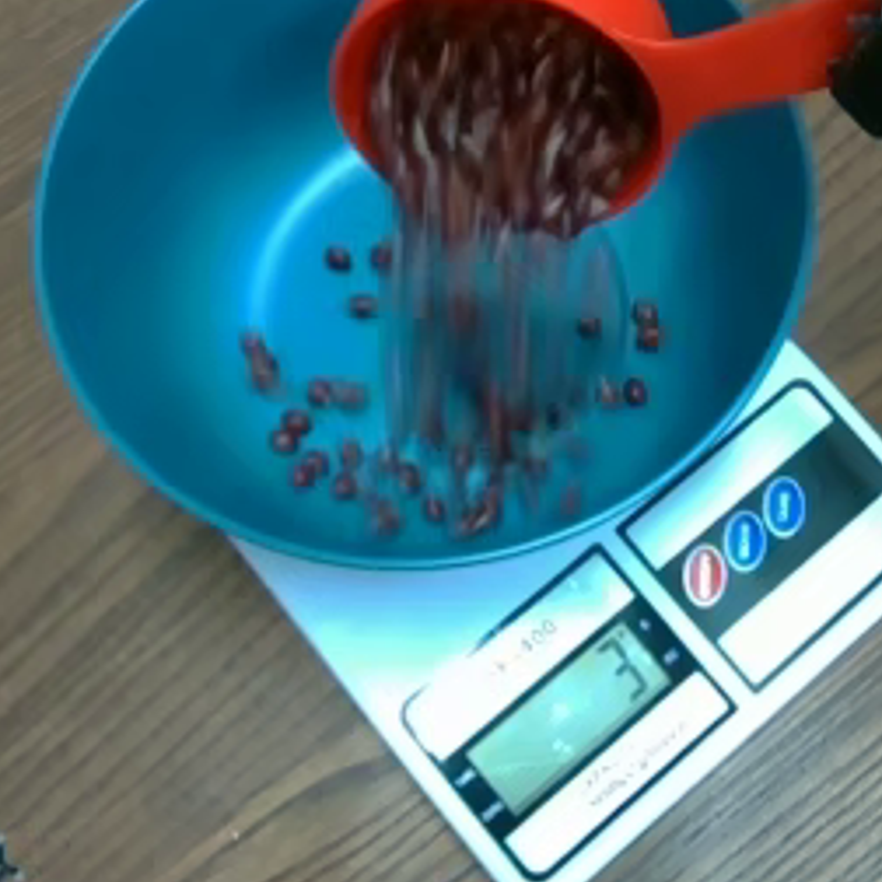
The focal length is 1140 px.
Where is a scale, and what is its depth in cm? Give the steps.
Location: (565, 673)
Edges: (382, 737), (832, 387)
Apparent size = sqrt((832 - 382)^2 + (737 - 387)^2) = 570 px
Physical size ≈ 15.2 cm
Depth = focal length * physical size / apparent size = 1140 * 15.2 / 570 = 30.4 cm
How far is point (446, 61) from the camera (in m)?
0.206
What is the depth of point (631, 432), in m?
0.288
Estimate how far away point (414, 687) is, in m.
0.291
